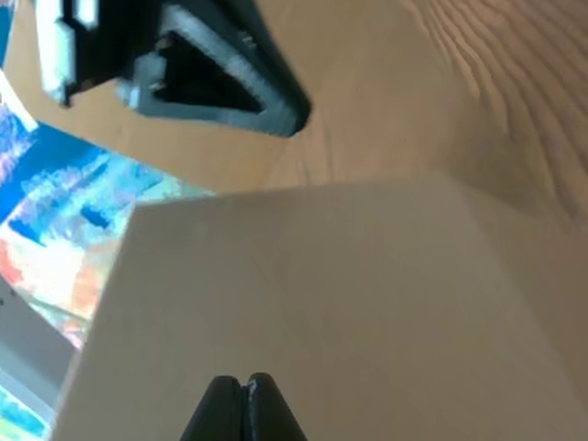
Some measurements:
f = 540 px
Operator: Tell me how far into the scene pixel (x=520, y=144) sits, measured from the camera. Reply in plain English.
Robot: The camera sees pixel (x=520, y=144) at a depth of 36.1cm.
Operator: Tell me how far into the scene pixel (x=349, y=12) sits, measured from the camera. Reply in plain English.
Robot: The camera sees pixel (x=349, y=12) at a depth of 82.3cm.
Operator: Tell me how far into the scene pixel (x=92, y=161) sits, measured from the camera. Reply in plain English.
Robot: The camera sees pixel (x=92, y=161) at a depth of 103.1cm.
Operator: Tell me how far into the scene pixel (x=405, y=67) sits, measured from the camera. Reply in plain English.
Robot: The camera sees pixel (x=405, y=67) at a depth of 58.3cm.
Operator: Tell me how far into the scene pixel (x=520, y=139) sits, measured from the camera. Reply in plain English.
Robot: The camera sees pixel (x=520, y=139) at a depth of 36.2cm.
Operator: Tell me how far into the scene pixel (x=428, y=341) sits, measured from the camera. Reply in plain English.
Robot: The camera sees pixel (x=428, y=341) at a depth of 16.7cm.
